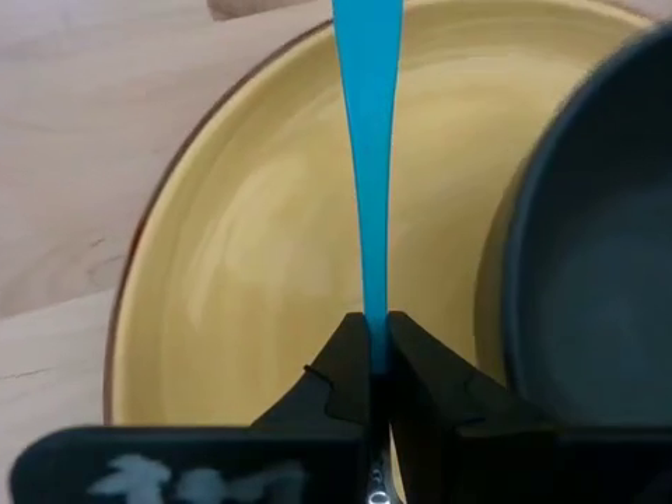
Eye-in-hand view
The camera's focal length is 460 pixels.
Please tell me the depth of the spot at (165, 300) as seen from the camera. In cm, please. Return JSON. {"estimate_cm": 14.2}
What distance separates the spot at (423, 388) from the camera, in cm? Return JSON. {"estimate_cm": 6.9}
what depth is the spot at (462, 55) at
In cm, please. Return JSON. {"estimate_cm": 16.8}
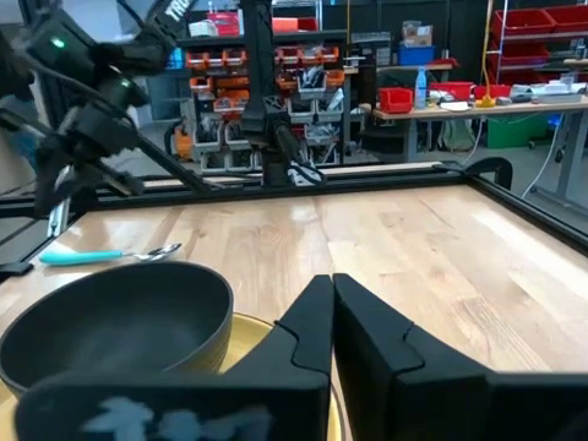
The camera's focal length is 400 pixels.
Please tell me the depth of the spot at (444, 112) as seen from the camera. In cm, please. Return JSON. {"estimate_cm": 229.4}
What distance separates the spot at (239, 152) from the camera, in cm? Return JSON. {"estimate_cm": 248.6}
what depth is the spot at (65, 250) at
In cm, please. Return JSON. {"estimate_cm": 57.3}
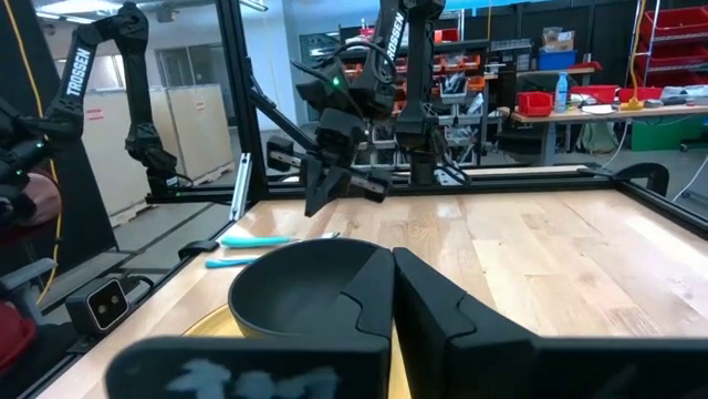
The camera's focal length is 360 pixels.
Please tell me the depth of the spot at (451, 28) as seen from the camera. In cm, please. Return JSON. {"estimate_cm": 388.1}
What distance separates the spot at (301, 188) from the camera, in cm? Return JSON. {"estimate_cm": 79.6}
what depth is the spot at (409, 350) at
In cm, please. Return JSON. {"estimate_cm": 8.2}
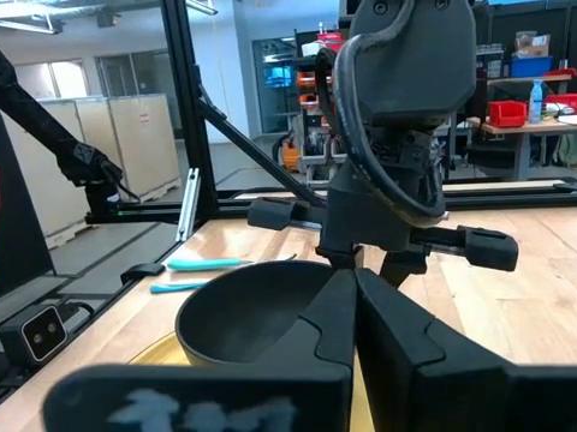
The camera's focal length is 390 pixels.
Please tell me the depth of the spot at (70, 414) as seen from the camera. In cm, please. Return JSON. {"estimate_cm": 3.7}
What distance separates the spot at (374, 105) from the camera, in cm? Return JSON. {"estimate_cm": 18.0}
what depth is the spot at (220, 334) at
In cm, please. Return JSON. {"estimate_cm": 33.0}
